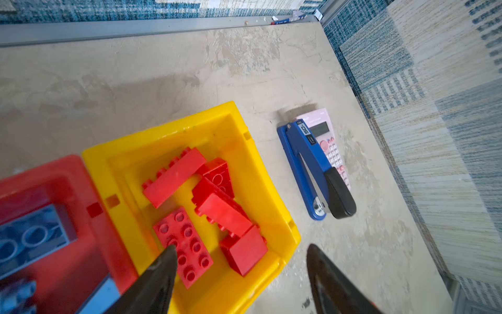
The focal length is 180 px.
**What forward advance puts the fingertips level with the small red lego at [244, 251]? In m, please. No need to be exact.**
approx. 0.06 m

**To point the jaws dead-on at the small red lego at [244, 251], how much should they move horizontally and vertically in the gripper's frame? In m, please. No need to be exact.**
right by 0.01 m, down by 0.08 m

